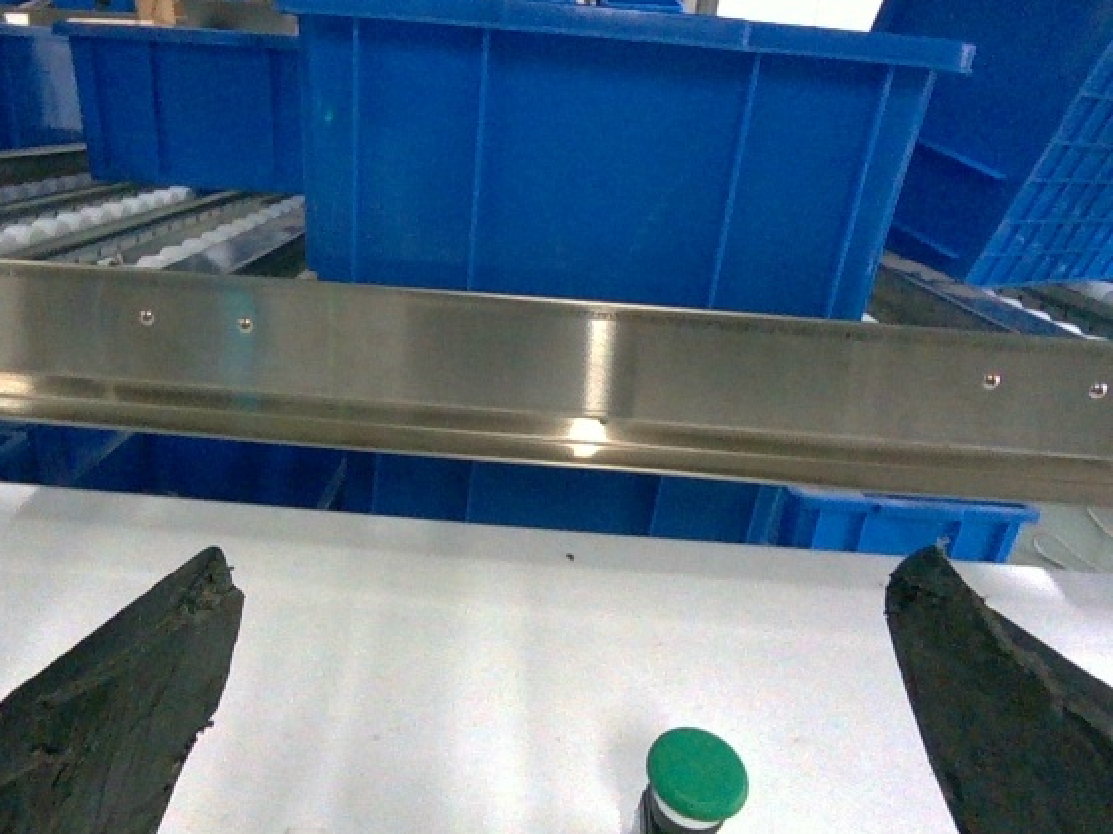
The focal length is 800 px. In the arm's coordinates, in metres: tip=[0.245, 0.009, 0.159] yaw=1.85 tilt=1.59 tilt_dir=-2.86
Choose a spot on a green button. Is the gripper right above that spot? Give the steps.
Green button: pixel (696, 779)
Spot straight below the gripper: below the image
Error right in the image: about 0.069 m
Error up in the image: about 0.110 m
Image right, in the arm's axes = (cos(yaw), sin(yaw)) = (cos(1.85), sin(1.85)) = (-0.276, 0.961)
Image up, in the arm's axes = (-sin(yaw), cos(yaw)) = (-0.961, -0.276)
Move = error right * image right + error up * image up = 0.069 * (-0.276, 0.961) + 0.110 * (-0.961, -0.276) = (-0.125, 0.036) m
Goal = tip + move = (0.245, 0.009) + (-0.125, 0.036) = (0.120, 0.045) m
Length of the move = sqrt((-0.125)^2 + 0.036^2) = 0.130 m
Lined up (within 0.02 m)? 0.130 >= 0.02, so no
